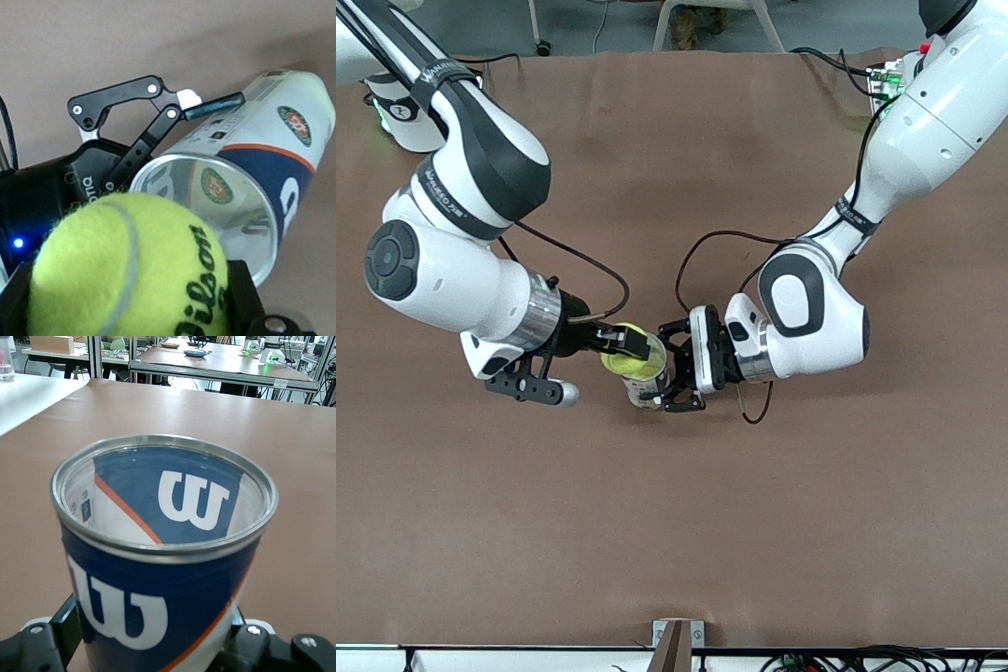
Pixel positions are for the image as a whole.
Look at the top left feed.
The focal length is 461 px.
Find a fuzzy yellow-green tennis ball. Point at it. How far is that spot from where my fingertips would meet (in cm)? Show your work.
Where the fingertips would meet: at (132, 279), depth ≈ 16.4 cm
Fuzzy yellow-green tennis ball: at (127, 302), depth ≈ 12.3 cm
Ahead = object depth − fingertip depth = 12.3 − 16.4 = -4.1 cm
Right of the fingertips ≈ 0.1 cm
Down from the fingertips ≈ -0.9 cm
Total distance = √(ahead² + right² + down²) = √((-4.1)² + 0.1² + (-0.9)²) = 4.2 cm
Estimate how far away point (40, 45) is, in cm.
50.1
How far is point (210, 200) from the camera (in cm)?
26.0
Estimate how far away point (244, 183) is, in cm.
20.3
